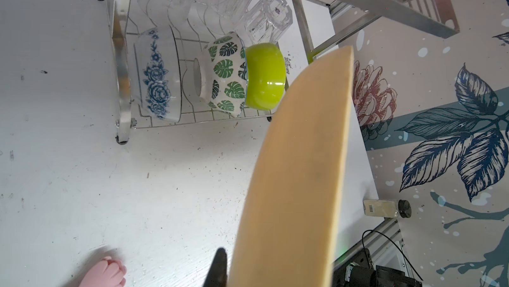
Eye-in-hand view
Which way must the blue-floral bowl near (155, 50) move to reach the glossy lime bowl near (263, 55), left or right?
right
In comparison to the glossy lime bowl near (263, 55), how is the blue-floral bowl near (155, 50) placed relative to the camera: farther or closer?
closer
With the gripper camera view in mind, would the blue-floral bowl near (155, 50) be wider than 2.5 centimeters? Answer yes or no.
yes
